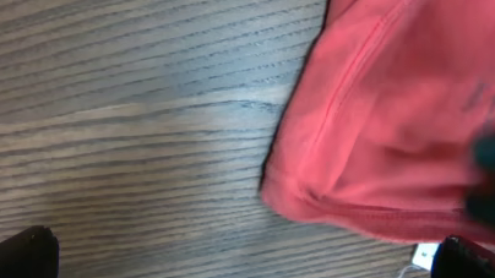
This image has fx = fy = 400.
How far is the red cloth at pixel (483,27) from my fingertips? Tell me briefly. I'd put it at 212 millimetres.
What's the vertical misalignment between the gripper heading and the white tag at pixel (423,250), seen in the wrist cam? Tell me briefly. 95 millimetres down in the wrist view.
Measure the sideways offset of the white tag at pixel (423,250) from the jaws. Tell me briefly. Approximately 97 millimetres right.
